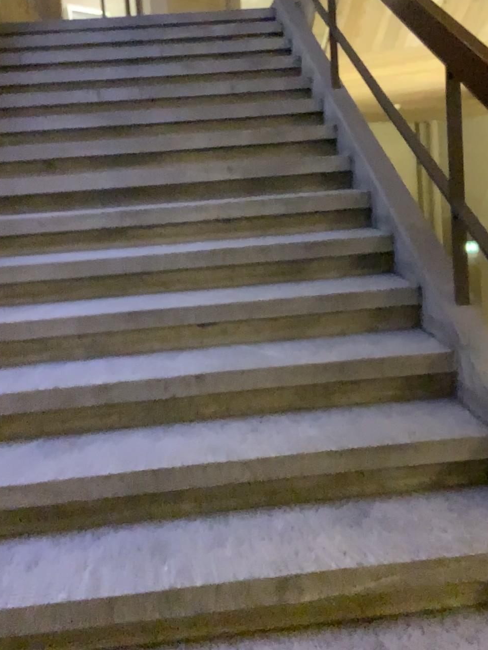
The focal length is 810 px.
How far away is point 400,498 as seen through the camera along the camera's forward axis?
7.04 feet

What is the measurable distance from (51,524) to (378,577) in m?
0.84

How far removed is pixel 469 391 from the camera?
240cm

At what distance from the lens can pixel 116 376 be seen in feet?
8.17

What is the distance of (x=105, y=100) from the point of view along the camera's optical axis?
4330mm

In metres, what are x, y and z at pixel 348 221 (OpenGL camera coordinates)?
(0.42, 0.42, -3.26)

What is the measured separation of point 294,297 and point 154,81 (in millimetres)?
2335

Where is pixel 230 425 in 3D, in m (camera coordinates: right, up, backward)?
(-0.04, -0.29, -2.35)

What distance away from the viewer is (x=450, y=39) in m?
2.31

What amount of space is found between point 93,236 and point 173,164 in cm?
65

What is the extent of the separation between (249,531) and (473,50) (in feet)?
4.59

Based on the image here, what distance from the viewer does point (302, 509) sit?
212 centimetres

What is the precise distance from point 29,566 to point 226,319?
1104 mm

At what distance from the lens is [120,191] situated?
3494mm

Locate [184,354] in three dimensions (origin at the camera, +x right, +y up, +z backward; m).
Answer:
(-0.19, -0.09, -2.60)

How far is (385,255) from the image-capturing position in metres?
3.12

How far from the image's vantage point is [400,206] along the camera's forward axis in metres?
3.04

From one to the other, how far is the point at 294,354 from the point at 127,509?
693mm
